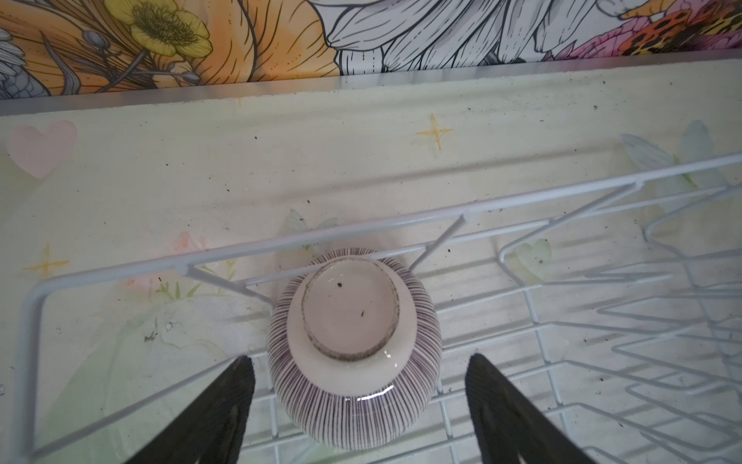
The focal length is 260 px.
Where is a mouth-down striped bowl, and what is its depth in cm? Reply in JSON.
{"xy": [354, 403], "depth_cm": 12.3}
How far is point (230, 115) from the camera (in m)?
0.23
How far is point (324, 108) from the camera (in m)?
0.24
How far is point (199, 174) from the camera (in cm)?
21.9
